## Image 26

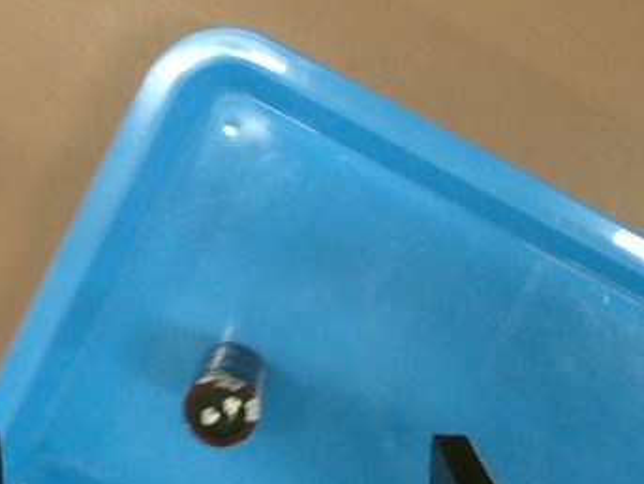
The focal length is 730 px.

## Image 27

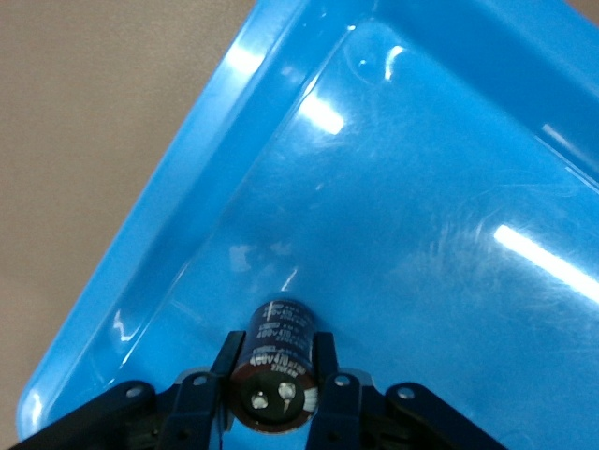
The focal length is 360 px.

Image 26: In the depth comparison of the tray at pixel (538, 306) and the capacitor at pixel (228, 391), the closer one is the capacitor.
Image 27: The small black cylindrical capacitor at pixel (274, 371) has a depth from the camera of 11.4 centimetres.
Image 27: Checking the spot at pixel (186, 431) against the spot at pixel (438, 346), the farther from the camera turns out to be the spot at pixel (438, 346).
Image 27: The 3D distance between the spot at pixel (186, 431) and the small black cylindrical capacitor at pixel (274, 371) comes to 3.3 centimetres.
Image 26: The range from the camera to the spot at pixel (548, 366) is 33.8 centimetres.
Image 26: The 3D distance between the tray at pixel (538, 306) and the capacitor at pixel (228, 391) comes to 14.4 centimetres.
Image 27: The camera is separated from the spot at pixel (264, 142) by 14.8 centimetres.
